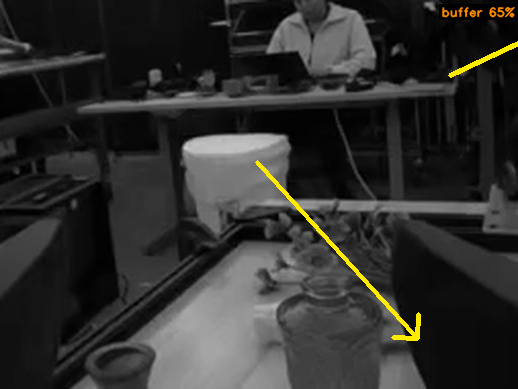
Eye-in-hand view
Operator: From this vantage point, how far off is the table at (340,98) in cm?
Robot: About 275.1 centimeters
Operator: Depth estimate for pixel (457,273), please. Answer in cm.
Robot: About 9.2 centimeters
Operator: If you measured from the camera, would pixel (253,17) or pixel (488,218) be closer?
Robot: Pixel (488,218)
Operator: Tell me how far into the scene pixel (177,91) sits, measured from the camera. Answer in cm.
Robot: About 328.6 centimeters
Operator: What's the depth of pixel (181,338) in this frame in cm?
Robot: About 61.0 centimeters
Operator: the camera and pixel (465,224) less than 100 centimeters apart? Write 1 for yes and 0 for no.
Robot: 1
